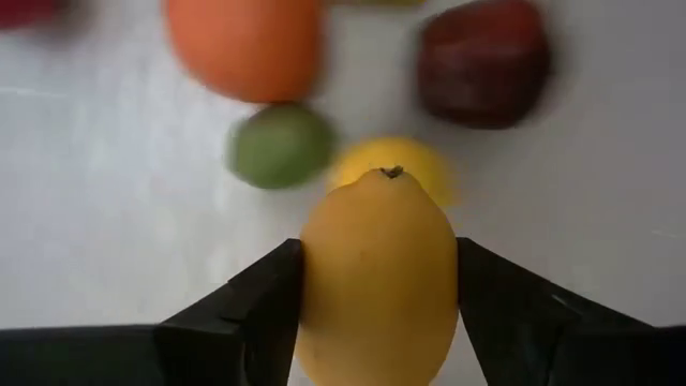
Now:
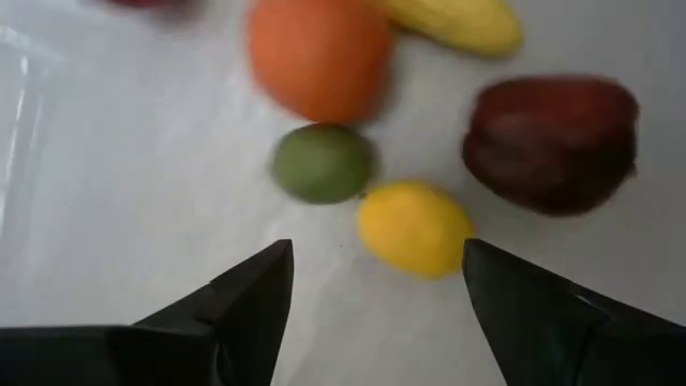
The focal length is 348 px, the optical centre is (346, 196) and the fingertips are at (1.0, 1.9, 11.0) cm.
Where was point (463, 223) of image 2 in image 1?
[440, 164]
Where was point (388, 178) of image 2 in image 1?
[349, 142]
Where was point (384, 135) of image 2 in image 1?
[334, 101]
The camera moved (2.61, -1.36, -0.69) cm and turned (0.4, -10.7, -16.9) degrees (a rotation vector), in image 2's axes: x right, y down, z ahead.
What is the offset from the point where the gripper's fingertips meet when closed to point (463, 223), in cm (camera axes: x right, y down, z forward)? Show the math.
In image 1: (440, 164)
Lens distortion: small
Without the rotation = (440, 164) rotated by (-0.4, 10.7, 16.9) degrees = (519, 205)
Disparity in x = 519 - 463 = 56 px
Pixels from centre = 519 - 346 = 173 px
Depth = (focal length * move right - pixels from centre * move ahead) / disparity = (348 * 2.61 - 173 * (-0.69)) / 56 = (908.28 - (-119.37)) / 56 = 1027.65 / 56 = 18.4 cm
Right of the camera = (x - centre x) * depth / focal length = (463 - 346) * 18.4 / 348 = 6.2 cm
Down from the camera = (y - centre y) * depth / focal length = (223 - 196) * 18.4 / 348 = 1.4 cm
From the fingertips = (right, down, depth) - fingertips = (6.2, 1.4, 18.4) - (1.0, 1.9, 11.0) = (5.2, -0.5, 7.4) cm
Between the fingers? no
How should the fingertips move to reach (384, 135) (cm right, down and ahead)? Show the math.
In image 1: (334, 101)
Lens distortion: small
Without the rotation = (334, 101) rotated by (-0.4, 10.7, 16.9) degrees = (427, 112)
Disparity in x = 427 - 384 = 43 px
Pixels from centre = 427 - 346 = 81 px
Depth = (focal length * move right - pixels from centre * move ahead) / disparity = (348 * 2.61 - 81 * (-0.69)) / 43 = (908.28 - (-55.89)) / 43 = 964.17 / 43 = 22.4 cm
Right of the camera = (x - centre x) * depth / focal length = (384 - 346) * 22.4 / 348 = 2.4 cm
Down from the camera = (y - centre y) * depth / focal length = (135 - 196) * 22.4 / 348 = -3.9 cm
From the fingertips = (right, down, depth) - fingertips = (2.4, -3.9, 22.4) - (1.0, 1.9, 11.0) = (1.4, -5.8, 11.4) cm
Between the fingers? no
